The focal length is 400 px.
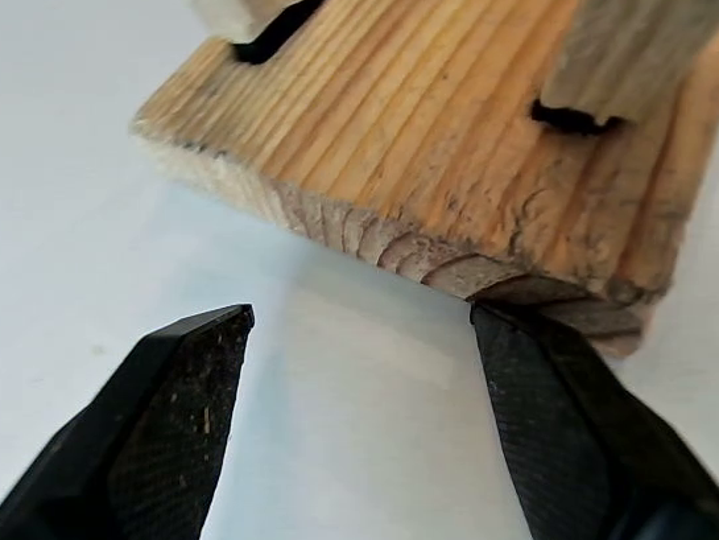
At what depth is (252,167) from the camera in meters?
0.104

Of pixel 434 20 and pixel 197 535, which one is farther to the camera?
pixel 434 20

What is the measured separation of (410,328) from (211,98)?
89mm

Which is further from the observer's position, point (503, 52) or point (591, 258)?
point (503, 52)

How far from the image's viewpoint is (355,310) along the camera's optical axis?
111mm

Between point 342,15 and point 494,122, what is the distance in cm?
6.7

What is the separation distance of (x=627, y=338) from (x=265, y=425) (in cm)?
8.4

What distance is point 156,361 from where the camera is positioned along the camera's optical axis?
63 millimetres

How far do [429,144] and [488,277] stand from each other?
0.112 feet

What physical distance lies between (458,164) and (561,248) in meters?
0.029

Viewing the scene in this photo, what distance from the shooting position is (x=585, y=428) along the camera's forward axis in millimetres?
56

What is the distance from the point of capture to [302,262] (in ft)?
0.400

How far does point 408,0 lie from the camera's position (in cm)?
12.4

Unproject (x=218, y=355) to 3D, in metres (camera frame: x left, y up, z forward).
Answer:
(0.029, -0.017, 0.079)

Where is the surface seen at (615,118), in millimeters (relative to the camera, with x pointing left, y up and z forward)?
(-53, 31, 86)

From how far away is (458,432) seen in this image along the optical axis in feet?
0.302

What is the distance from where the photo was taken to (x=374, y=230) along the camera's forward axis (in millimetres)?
94

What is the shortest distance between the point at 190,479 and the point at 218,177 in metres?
0.082

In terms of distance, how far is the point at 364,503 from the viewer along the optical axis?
0.291 feet

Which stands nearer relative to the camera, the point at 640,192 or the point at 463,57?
the point at 640,192

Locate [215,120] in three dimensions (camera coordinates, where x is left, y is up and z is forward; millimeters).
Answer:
(41, 43, 116)
